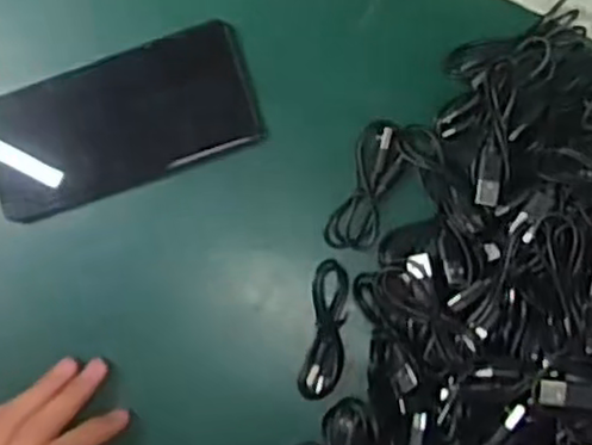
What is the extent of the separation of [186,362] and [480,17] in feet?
0.859

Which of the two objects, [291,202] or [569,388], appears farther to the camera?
[291,202]

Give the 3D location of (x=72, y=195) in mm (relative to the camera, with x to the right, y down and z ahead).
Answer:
(-133, -16, 495)

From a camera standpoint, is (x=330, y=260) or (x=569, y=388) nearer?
(x=569, y=388)

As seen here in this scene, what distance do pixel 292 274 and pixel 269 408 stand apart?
3.12 inches

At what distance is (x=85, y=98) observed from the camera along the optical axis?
0.490 meters

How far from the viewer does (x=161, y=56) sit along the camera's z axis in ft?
1.595

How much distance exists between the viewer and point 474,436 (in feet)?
1.408

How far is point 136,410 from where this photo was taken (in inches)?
19.47

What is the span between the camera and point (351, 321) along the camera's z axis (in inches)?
19.12

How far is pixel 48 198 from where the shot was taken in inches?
19.45

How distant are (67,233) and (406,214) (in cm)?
20.0

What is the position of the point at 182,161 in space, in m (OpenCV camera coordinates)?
(-0.067, -0.036, 0.496)

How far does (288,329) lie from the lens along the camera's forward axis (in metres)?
0.489

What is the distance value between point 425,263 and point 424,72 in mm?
111

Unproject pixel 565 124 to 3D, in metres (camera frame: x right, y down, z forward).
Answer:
(0.146, -0.053, 0.462)

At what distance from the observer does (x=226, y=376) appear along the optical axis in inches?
19.39

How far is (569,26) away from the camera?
469mm

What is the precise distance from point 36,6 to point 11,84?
0.164 ft

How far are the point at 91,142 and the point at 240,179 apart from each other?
9.1 cm
